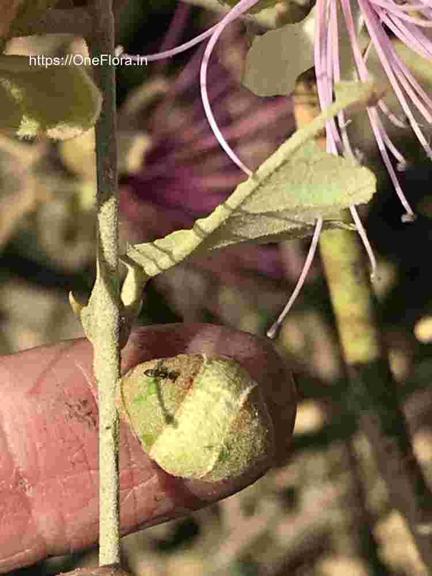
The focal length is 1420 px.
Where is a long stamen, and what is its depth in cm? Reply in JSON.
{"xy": [300, 281], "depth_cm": 14.9}
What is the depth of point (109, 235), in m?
0.12
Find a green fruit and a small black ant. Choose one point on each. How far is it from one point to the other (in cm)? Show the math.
Green fruit: at (198, 416), depth ~ 13.1 cm
Small black ant: at (162, 372), depth ~ 13.6 cm
Difference across the image ~ 0.5 cm
Depth difference = 13.6 - 13.1 = 0.5 cm
Straight-line distance = sqrt(difference across the image**2 + depth difference**2) = sqrt(0.5**2 + 0.5**2) = 0.7 cm
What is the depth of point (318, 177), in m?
0.12
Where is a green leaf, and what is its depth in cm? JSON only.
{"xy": [275, 196], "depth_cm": 12.2}
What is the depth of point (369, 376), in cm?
19.3
